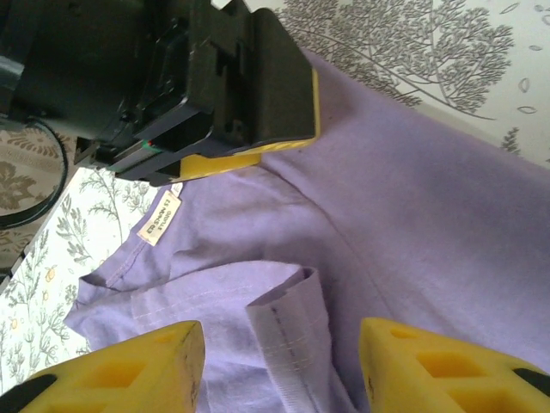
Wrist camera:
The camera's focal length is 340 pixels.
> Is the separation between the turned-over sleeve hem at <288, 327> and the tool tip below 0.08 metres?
Yes.
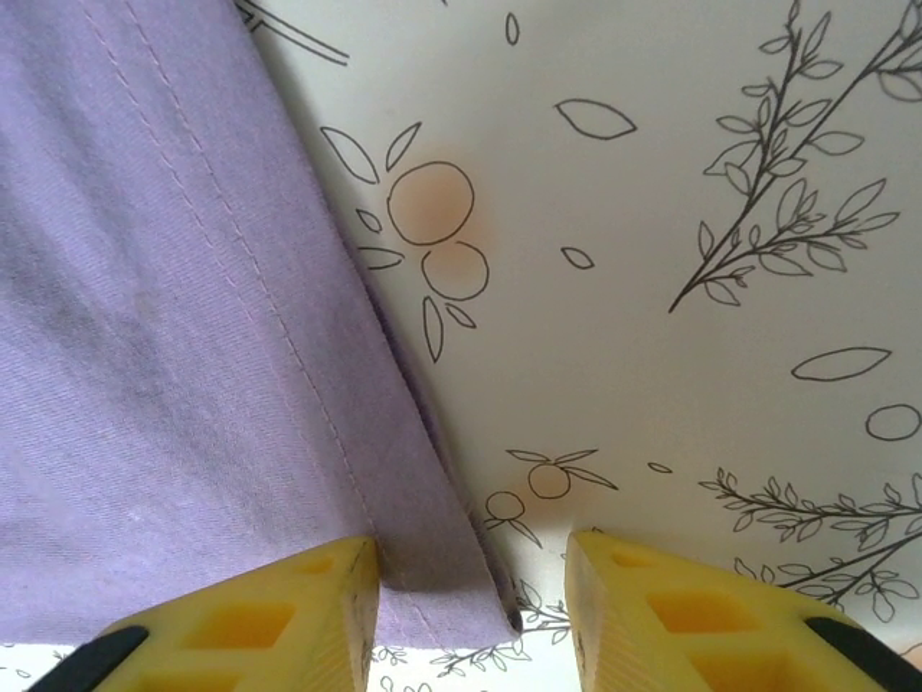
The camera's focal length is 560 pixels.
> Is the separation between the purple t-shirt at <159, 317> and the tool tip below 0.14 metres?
Yes.
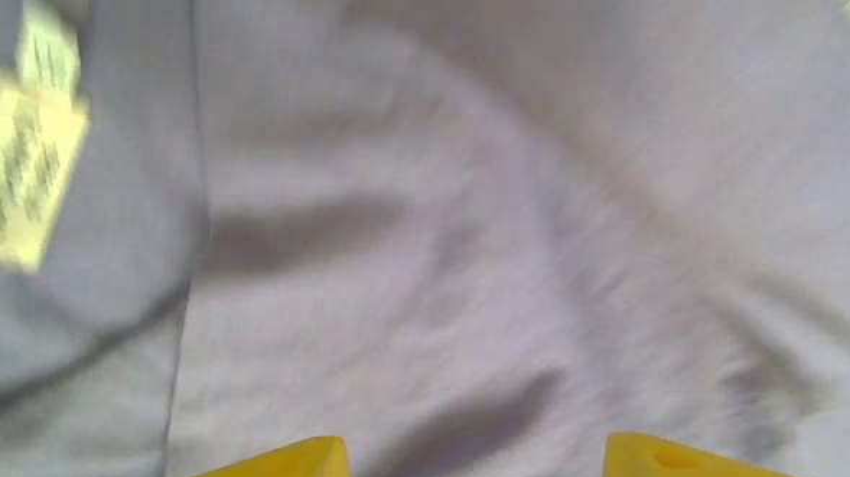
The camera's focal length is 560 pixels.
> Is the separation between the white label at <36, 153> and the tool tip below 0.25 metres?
Yes.
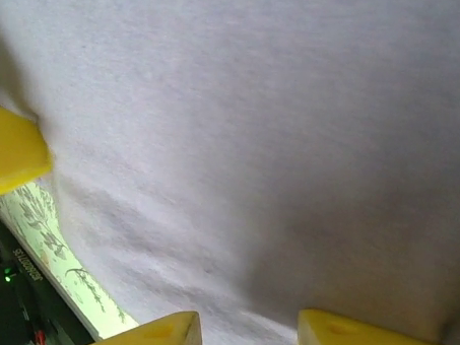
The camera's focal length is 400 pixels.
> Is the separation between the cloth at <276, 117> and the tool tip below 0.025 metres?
No.
